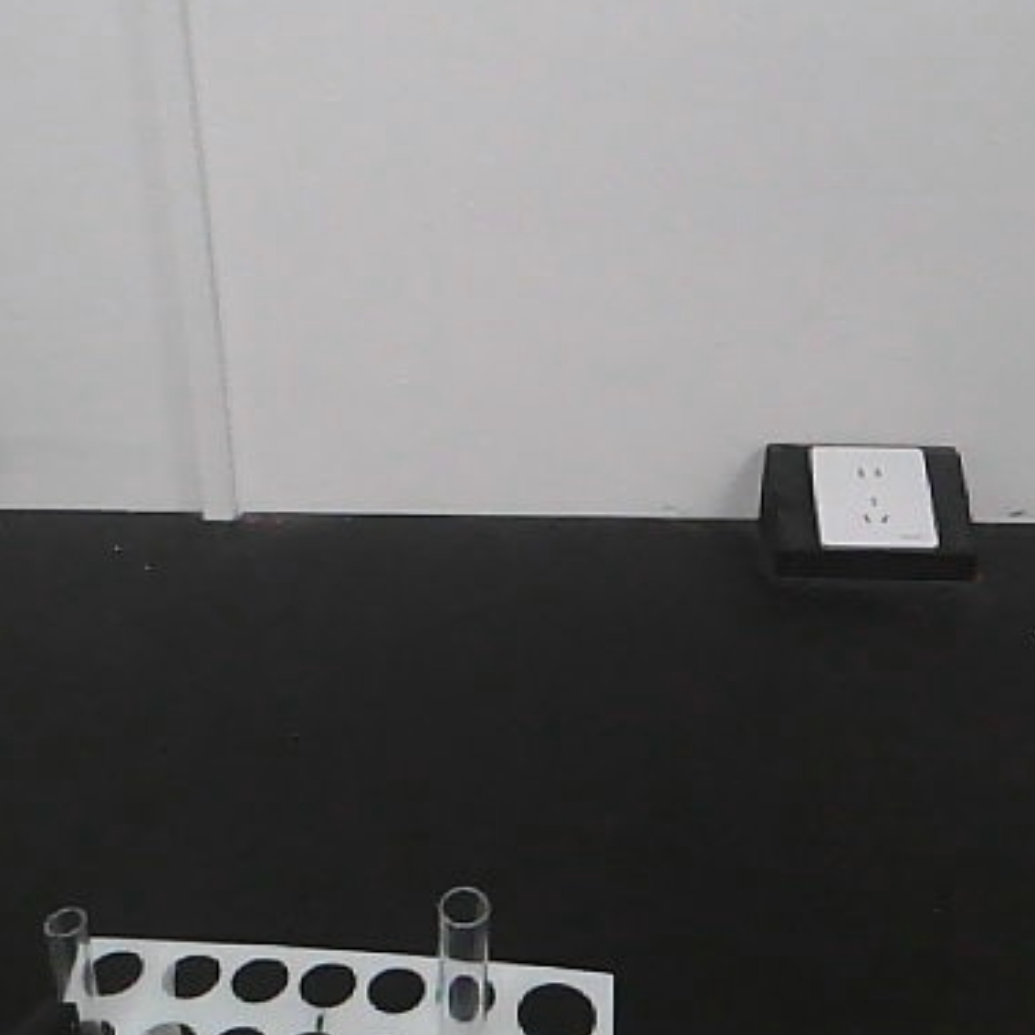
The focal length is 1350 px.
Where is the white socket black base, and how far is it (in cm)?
(891, 513), 99.6 cm
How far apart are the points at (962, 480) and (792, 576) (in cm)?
16.8
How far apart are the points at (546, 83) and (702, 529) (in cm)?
36.7
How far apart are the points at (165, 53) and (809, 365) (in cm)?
51.8
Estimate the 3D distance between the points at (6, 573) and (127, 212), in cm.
28.9
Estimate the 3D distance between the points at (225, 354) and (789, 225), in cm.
43.3
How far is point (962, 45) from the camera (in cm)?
92.8
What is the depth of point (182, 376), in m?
1.041
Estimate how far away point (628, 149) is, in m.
0.961
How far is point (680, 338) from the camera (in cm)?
102.0
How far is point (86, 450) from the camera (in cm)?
107.5
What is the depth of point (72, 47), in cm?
94.9
